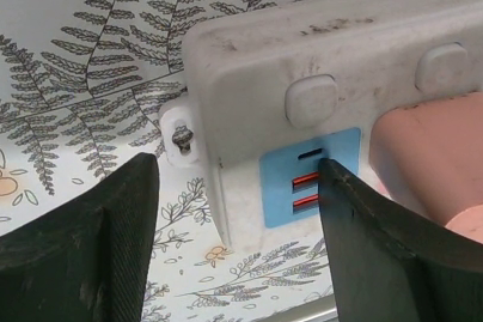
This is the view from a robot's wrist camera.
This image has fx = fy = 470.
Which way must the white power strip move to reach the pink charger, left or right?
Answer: Right
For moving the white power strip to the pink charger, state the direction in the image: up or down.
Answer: Down
